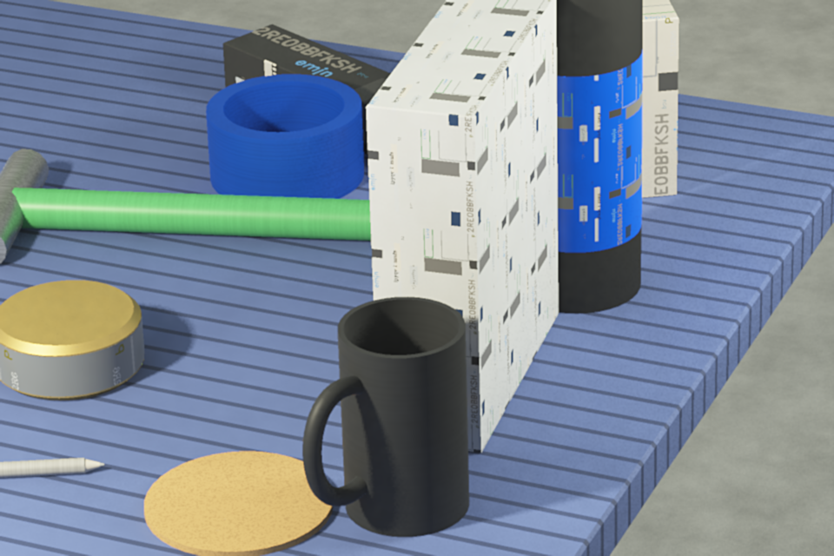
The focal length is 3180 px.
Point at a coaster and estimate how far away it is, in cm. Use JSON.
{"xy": [234, 505], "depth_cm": 165.7}
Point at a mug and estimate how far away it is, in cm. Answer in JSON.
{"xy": [397, 418], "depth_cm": 160.0}
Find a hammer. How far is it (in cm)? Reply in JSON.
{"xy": [166, 210], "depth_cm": 192.7}
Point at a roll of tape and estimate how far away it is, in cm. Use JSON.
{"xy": [286, 137], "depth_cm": 194.8}
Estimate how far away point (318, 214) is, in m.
1.92
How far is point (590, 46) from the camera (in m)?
1.76
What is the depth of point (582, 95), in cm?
177.4
